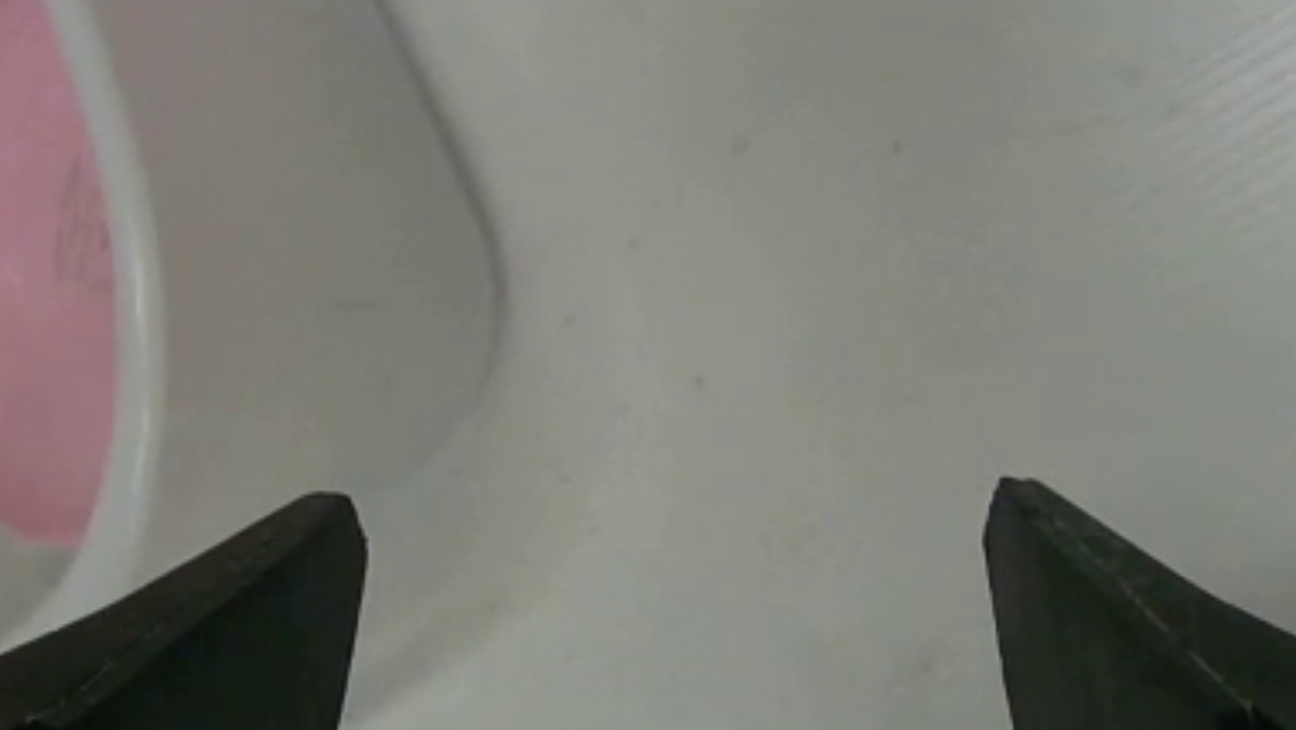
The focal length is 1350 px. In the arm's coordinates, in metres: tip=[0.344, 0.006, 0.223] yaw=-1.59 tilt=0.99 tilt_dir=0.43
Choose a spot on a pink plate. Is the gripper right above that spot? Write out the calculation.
Pink plate: at (5, 264)
Going straight down, the gripper lands at: (1166, 404)
Error right in the picture ~ -0.387 m
Error up in the picture ~ 0.043 m
Picture right, in the arm's axes = (cos(yaw), sin(yaw)) = (cos(-1.59), sin(-1.59)) = (-0.019, -1.000)
Picture up, in the arm's axes = (-sin(yaw), cos(yaw)) = (1.000, -0.019)
Move = error right * picture right + error up * picture up = -0.387 * (-0.019, -1.000) + 0.043 * (1.000, -0.019) = (0.050, 0.386) m
Target = tip + move = (0.344, 0.006) + (0.050, 0.386) = (0.394, 0.392) m
Length of the move = sqrt(0.050**2 + 0.386**2) = 0.389 m
Lined up (within 0.02 m)? 0.389 >= 0.02, so no
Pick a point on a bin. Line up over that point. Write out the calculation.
Bin: at (271, 199)
Going straight down, the gripper lands at: (1166, 404)
Error right in the picture ~ -0.181 m
Error up in the picture ~ 0.051 m
Picture right, in the arm's axes = (cos(yaw), sin(yaw)) = (cos(-1.59), sin(-1.59)) = (-0.019, -1.000)
Picture up, in the arm's axes = (-sin(yaw), cos(yaw)) = (1.000, -0.019)
Move = error right * picture right + error up * picture up = -0.181 * (-0.019, -1.000) + 0.051 * (1.000, -0.019) = (0.054, 0.180) m
Target = tip + move = (0.344, 0.006) + (0.054, 0.180) = (0.398, 0.186) m
Length of the move = sqrt(0.054**2 + 0.180**2) = 0.188 m
Lined up before the move (within 0.02 m)? 0.188 >= 0.02, so no
